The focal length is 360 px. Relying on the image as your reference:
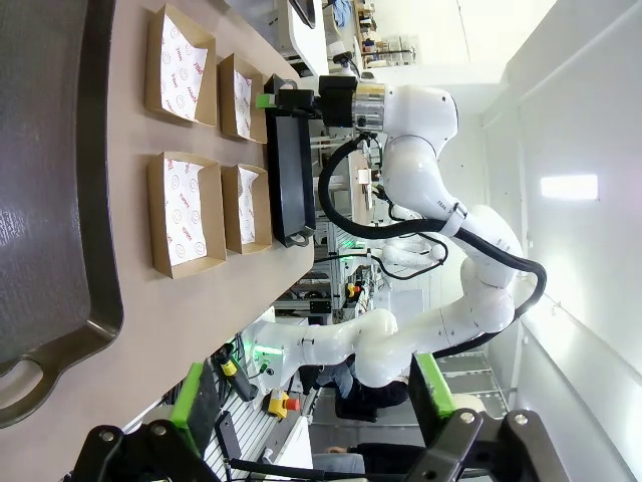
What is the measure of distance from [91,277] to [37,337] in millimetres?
81

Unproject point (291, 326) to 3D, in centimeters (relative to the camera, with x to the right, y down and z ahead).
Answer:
(-8.4, 23.5, 103.2)

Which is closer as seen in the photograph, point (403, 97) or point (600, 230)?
point (403, 97)

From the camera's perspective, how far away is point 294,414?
1.198 meters

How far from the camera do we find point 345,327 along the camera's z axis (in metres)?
0.992

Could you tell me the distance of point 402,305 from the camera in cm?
298.2

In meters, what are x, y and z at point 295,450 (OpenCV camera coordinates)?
(-0.086, 0.702, 1.111)

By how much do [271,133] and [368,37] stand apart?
4494mm

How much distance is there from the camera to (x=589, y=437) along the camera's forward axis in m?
1.947

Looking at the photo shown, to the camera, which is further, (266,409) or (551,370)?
(551,370)

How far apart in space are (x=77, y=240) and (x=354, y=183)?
239.7 cm

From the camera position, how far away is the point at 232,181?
55.0cm

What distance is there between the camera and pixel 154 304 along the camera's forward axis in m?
0.385

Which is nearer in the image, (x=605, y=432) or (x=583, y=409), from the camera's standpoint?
(x=605, y=432)

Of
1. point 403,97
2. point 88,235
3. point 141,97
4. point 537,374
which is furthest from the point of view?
point 537,374

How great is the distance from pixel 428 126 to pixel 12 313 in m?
0.603

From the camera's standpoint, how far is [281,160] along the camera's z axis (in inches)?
32.67

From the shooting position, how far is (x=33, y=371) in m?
0.206

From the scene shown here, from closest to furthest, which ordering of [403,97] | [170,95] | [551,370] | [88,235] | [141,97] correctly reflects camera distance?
[88,235]
[141,97]
[170,95]
[403,97]
[551,370]

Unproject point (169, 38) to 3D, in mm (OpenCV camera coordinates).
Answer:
(-200, -272, 396)

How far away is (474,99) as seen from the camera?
4184 mm

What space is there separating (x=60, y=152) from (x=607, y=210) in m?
2.928

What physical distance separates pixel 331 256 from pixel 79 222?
2.247 metres
